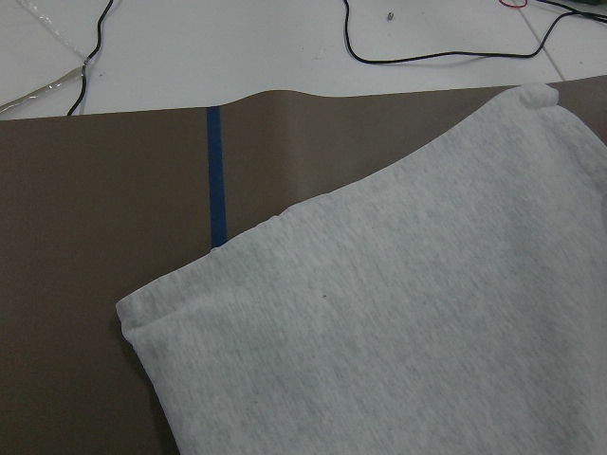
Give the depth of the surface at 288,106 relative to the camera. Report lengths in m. Approximately 0.339m
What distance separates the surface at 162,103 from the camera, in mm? Approximately 484mm
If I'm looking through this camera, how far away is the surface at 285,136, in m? Approximately 0.325m
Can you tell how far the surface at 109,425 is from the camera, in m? Approximately 0.225m
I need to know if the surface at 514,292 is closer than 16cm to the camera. No
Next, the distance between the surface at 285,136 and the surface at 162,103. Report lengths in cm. Approximately 22.4cm
